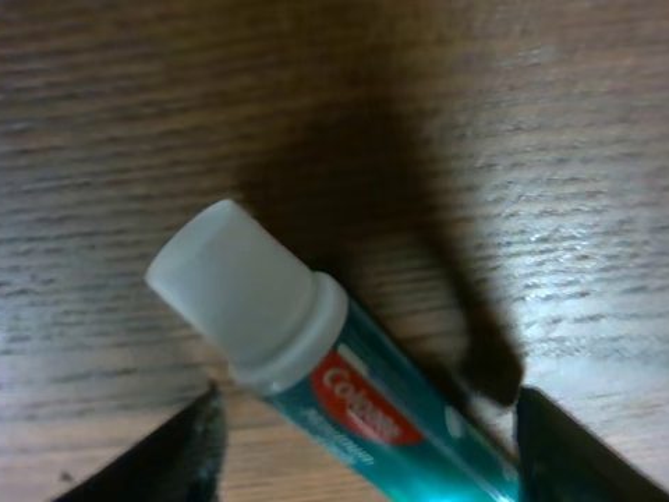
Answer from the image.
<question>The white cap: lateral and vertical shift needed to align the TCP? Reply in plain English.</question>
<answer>1.7cm to the left and 4.3cm up to line up with the white cap.</answer>
